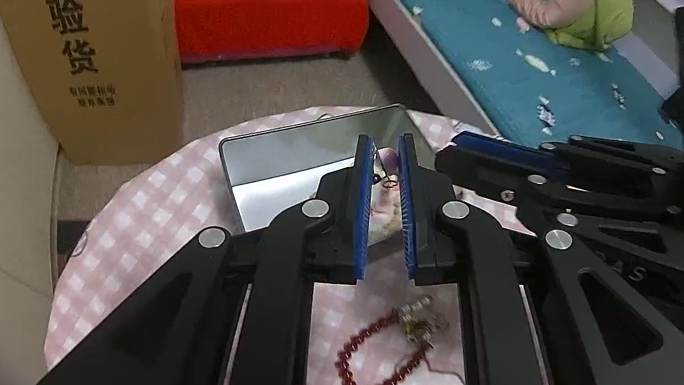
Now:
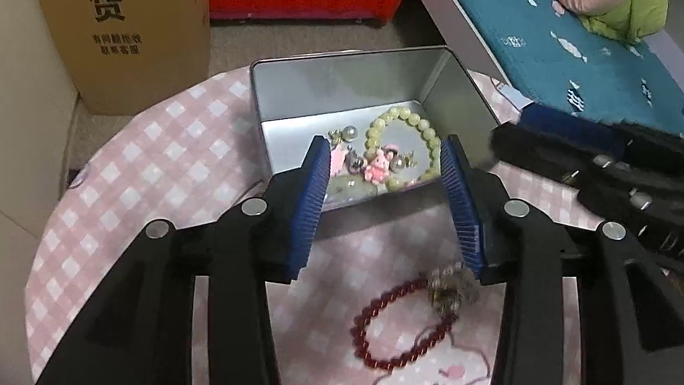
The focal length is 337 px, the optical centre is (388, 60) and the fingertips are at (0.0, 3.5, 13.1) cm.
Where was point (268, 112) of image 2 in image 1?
[238, 179]
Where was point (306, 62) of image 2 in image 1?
[267, 135]
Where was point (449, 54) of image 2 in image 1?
[401, 112]
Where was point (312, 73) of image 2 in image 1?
[275, 143]
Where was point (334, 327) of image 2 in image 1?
[321, 361]
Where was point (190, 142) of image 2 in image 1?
[174, 207]
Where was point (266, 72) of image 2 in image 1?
[233, 147]
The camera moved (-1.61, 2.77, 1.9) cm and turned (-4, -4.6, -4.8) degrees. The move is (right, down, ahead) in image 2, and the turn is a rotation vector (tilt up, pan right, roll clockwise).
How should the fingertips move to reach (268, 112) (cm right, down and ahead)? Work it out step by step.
Same point in image 1: (238, 179)
Lens distortion: too large to triangulate
Depth ≈ 22.4 cm
Right of the camera ≈ -8.4 cm
Down from the camera ≈ 3.6 cm
From the fingertips = (right, down, depth) − fingertips = (-8.4, 3.6, 22.4) − (0.0, 3.5, 13.1) = (-8.4, 0.1, 9.3) cm
Between the fingers? no
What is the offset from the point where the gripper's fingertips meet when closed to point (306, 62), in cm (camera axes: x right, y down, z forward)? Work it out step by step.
Same point in image 1: (267, 135)
Lens distortion: too large to triangulate
Depth ≈ 19.9 cm
Right of the camera = (x − centre x) × depth / focal length = (306 − 388) × 19.9 / 337 = -4.8 cm
Down from the camera = (y − centre y) × depth / focal length = (62 − 60) × 19.9 / 337 = 0.1 cm
From the fingertips = (right, down, depth) − fingertips = (-4.8, 0.1, 19.9) − (0.0, 3.5, 13.1) = (-4.8, -3.4, 6.8) cm
Between the fingers? no
